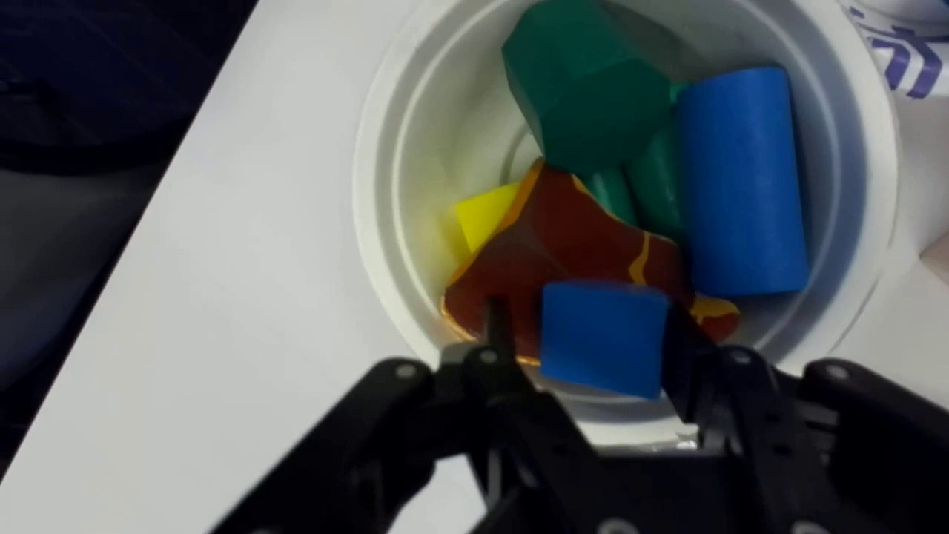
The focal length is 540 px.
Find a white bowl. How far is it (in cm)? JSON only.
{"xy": [446, 145], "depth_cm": 19.4}
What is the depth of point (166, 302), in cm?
27.3
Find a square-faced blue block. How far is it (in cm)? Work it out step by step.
Location: (601, 316)
Edges: (541, 332), (661, 343)
Size in the image = sqrt((661 - 541)^2 + (343 - 332)^2) = 121 px
Physical size ≈ 3.4 cm
Depth = focal length * physical size / size in the image = 540 * 3.4 / 121 = 15.2 cm
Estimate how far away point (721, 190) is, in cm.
16.1
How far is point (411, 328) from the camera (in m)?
0.182
